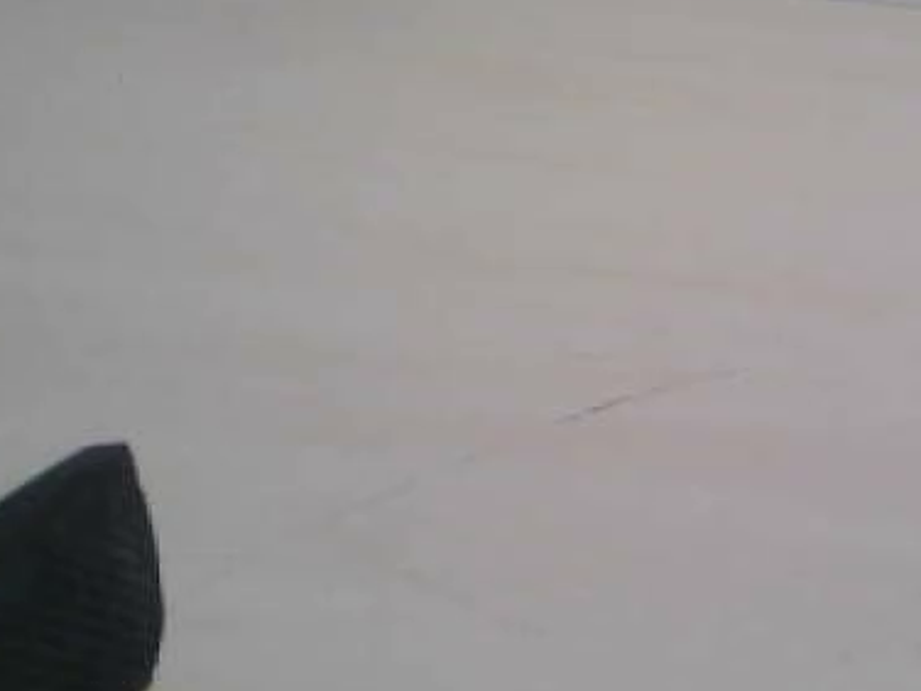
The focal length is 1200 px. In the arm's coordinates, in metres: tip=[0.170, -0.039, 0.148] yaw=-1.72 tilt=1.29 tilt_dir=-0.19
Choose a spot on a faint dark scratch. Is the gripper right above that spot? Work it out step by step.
Faint dark scratch: pixel (647, 393)
Going straight down, the gripper lands: below the image
Gap right in the image ~ 0.034 m
Gap up in the image ~ 0.206 m
Image right, in the arm's axes = (cos(yaw), sin(yaw)) = (cos(-1.72), sin(-1.72)) = (-0.149, -0.989)
Image up, in the arm's axes = (-sin(yaw), cos(yaw)) = (0.989, -0.149)
Move = gap right * image right + gap up * image up = 0.034 * (-0.149, -0.989) + 0.206 * (0.989, -0.149) = (0.199, -0.064) m
Goal = tip + move = (0.170, -0.039) + (0.199, -0.064) = (0.369, -0.103) m
Length of the move = sqrt(0.199**2 + (-0.064)**2) = 0.209 m
Lined up (within 0.02 m)? 0.209 >= 0.02, so no
